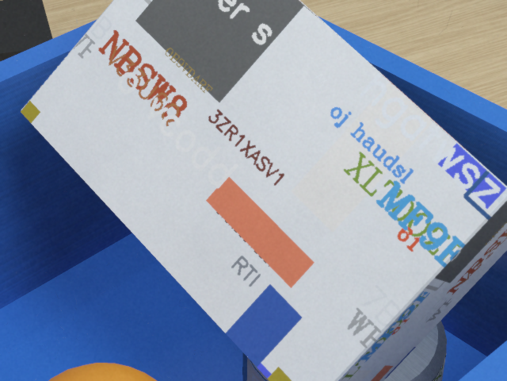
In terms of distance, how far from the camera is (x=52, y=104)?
46.9 centimetres

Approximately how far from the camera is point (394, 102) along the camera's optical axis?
1.375 ft

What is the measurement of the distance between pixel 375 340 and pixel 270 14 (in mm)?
123

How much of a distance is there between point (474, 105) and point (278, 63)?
0.320 feet

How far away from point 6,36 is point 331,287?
361mm

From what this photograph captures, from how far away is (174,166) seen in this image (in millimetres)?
446

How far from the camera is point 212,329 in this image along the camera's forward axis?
0.553 meters

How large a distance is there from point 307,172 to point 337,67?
0.039 m

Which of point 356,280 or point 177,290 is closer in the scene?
point 356,280

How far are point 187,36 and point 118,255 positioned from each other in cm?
17.1

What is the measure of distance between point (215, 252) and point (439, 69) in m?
0.342

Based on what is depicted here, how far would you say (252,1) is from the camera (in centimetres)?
44.4

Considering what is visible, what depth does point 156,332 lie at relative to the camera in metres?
0.551

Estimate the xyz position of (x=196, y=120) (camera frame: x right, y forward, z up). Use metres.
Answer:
(-0.021, 0.446, 0.026)

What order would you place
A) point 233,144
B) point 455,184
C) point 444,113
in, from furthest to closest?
point 444,113 → point 233,144 → point 455,184

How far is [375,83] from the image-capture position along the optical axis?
0.423m

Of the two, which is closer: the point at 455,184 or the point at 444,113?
the point at 455,184

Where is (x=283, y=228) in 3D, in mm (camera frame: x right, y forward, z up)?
(10, 428, -14)

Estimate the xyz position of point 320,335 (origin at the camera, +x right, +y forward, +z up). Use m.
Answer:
(0.023, 0.417, -0.050)

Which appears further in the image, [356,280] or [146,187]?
[146,187]

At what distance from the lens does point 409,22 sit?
2.572 ft

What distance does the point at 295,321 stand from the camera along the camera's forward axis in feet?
1.382

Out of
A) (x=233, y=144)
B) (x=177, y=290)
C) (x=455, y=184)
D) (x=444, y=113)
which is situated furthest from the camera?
(x=177, y=290)
